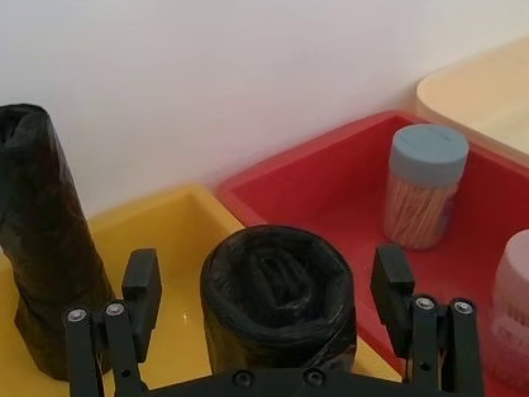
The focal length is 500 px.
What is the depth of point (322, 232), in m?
0.399
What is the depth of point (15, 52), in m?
0.243
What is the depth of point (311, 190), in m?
0.395
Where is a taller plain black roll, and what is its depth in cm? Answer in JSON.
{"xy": [24, 234], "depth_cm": 24.3}
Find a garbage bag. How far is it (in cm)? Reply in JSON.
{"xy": [279, 293], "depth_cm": 13.6}
